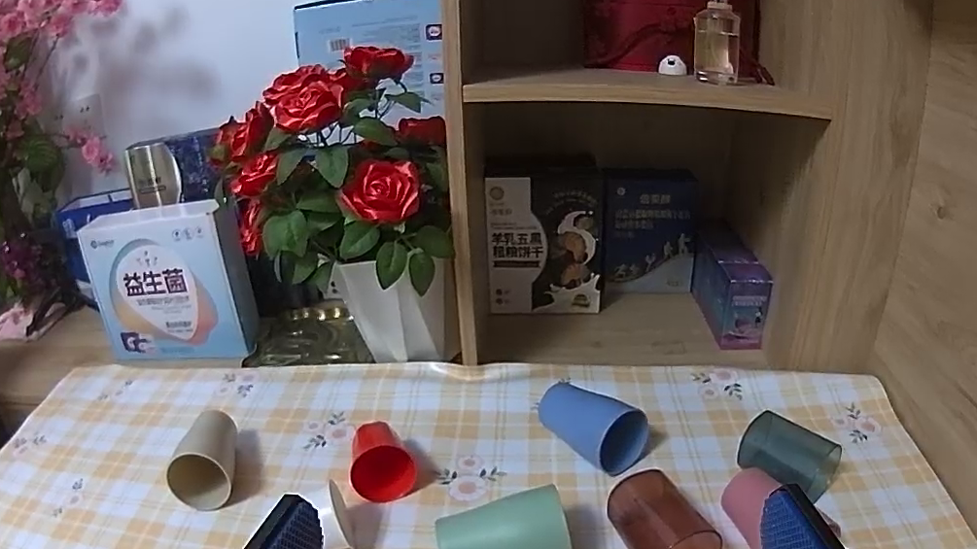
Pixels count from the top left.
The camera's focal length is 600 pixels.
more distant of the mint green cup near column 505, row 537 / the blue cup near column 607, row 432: blue cup
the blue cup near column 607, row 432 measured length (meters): 0.12
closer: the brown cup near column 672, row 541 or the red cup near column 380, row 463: brown cup
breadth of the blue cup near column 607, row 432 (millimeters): 65
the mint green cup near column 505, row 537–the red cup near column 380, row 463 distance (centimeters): 18
